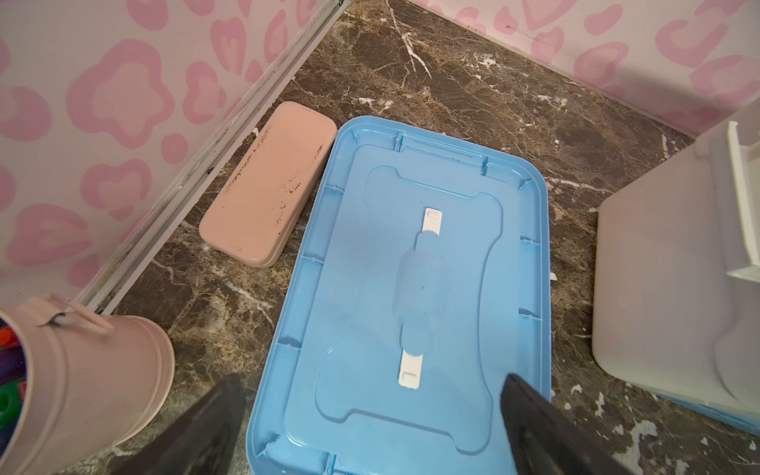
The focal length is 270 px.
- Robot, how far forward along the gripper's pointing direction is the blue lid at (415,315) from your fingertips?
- around 135 mm
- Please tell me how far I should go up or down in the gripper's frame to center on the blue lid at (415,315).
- down 89 mm
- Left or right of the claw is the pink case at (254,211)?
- left
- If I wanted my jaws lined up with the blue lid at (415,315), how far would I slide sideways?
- right 46 mm
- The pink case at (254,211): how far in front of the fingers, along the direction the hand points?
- around 168 mm
